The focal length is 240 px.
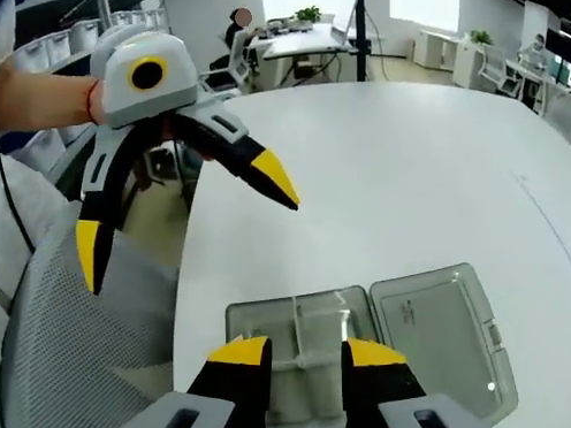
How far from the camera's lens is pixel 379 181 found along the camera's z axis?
327 mm

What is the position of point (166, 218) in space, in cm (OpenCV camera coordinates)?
(-75.3, 1.4, 141.1)

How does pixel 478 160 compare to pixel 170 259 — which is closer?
pixel 478 160

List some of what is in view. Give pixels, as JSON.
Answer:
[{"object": "grey mesh chair", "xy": [77, 343]}]

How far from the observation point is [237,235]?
297mm

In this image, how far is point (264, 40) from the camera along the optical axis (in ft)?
5.829

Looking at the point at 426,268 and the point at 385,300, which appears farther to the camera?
the point at 426,268

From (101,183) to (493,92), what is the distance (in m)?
4.128

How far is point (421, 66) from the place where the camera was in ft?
10.730

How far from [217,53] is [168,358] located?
3.850 m

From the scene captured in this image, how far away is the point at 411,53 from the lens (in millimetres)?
3486

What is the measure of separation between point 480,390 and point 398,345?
9.5 centimetres

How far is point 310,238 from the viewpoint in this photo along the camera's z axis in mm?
277

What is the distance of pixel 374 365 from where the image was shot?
0.075 m

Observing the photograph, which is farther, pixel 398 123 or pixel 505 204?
pixel 398 123

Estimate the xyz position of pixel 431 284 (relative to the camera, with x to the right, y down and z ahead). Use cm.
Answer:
(13.2, 6.3, 18.7)

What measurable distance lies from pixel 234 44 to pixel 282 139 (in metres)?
1.889

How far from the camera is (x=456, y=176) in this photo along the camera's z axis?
316 mm
